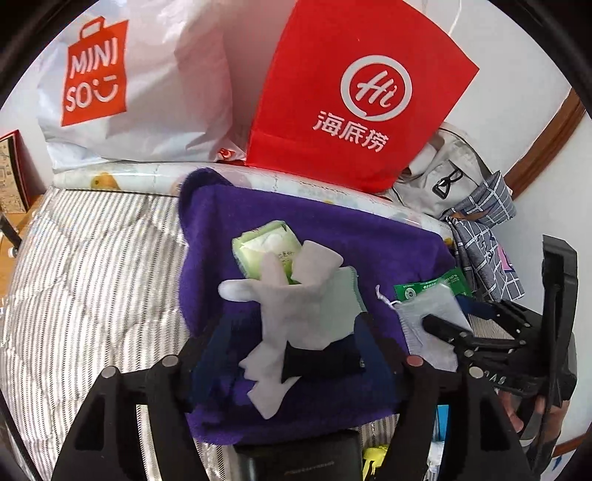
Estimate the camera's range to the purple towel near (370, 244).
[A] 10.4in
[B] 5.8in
[A]
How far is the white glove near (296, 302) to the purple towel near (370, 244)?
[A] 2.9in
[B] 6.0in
[B]
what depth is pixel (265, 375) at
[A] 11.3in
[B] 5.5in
[B]
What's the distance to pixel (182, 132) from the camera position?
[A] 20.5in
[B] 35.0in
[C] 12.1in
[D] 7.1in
[D]
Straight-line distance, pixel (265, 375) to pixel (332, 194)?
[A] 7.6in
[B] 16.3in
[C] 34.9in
[A]
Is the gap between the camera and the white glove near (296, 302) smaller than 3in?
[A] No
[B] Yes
[A]
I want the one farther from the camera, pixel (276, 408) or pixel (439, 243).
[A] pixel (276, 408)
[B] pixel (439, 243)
[B]
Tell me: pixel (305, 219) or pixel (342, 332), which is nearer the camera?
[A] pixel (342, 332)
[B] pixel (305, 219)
[A]
